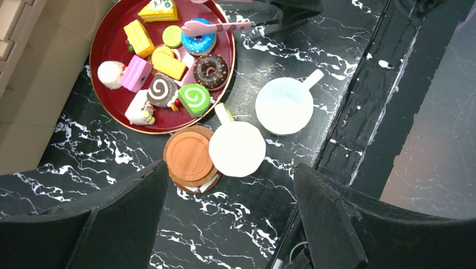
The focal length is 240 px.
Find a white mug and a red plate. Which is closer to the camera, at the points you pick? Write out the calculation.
White mug: at (284, 101), depth: about 37.8 cm
Red plate: at (109, 47), depth: about 51.2 cm
Compare the depths: 37.8 < 51.2
Answer: white mug
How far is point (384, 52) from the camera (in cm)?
43.8
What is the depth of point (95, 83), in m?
0.487
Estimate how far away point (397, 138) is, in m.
0.426
